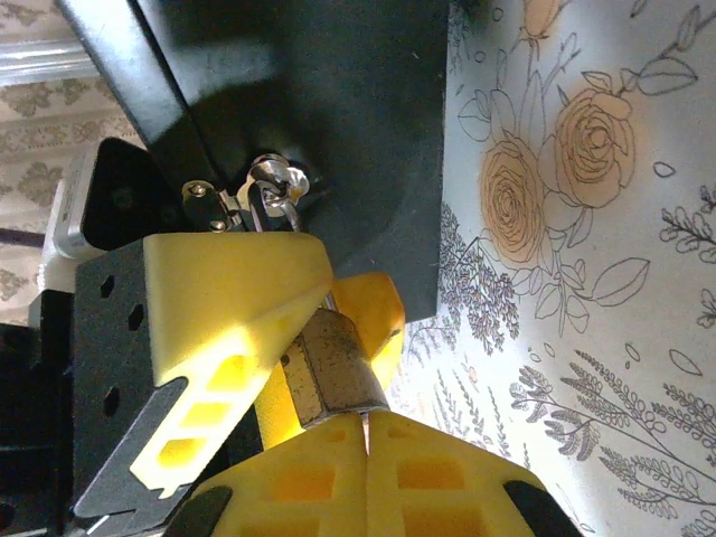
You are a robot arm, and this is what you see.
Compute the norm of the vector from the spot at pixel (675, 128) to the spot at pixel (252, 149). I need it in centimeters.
About 9.8cm.
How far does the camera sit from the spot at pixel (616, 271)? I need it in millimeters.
Roughly 96mm.
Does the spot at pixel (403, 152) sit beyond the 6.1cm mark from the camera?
yes
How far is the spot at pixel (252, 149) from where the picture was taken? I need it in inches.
4.8in.
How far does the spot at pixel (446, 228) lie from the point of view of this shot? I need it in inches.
I'd say 7.8in.
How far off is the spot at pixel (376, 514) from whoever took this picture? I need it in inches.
The depth is 2.2in.
